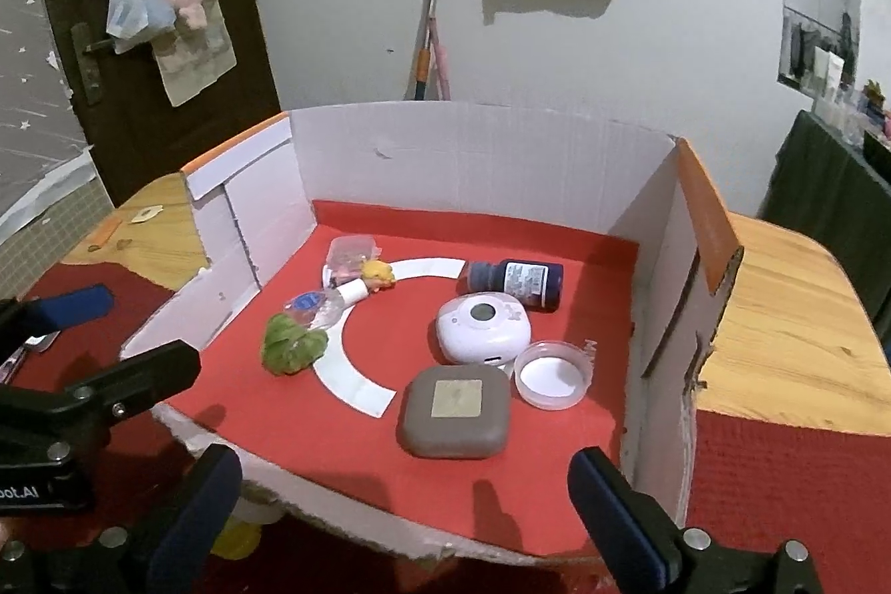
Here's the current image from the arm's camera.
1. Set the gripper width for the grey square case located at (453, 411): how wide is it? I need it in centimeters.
about 4.8 cm
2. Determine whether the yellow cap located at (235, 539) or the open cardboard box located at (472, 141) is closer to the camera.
the yellow cap
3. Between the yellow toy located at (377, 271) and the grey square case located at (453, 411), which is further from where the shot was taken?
the yellow toy
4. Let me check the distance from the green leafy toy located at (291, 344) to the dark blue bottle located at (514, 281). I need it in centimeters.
about 13.3 cm
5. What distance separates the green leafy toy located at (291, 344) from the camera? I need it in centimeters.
about 22.1 cm
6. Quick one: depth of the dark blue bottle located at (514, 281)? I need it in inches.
about 9.2 in
